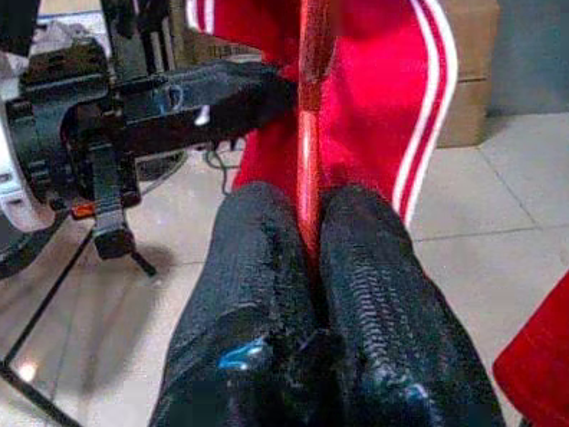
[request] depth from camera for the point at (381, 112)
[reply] The z-distance from the camera to the point at (381, 112) is 161 mm.
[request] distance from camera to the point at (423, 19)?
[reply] From the viewpoint of this photo, the point at (423, 19) is 152 mm away.
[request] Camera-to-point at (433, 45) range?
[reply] The distance from the camera to the point at (433, 45) is 152 mm.
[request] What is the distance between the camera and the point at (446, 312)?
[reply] The point at (446, 312) has a depth from the camera of 68 mm.
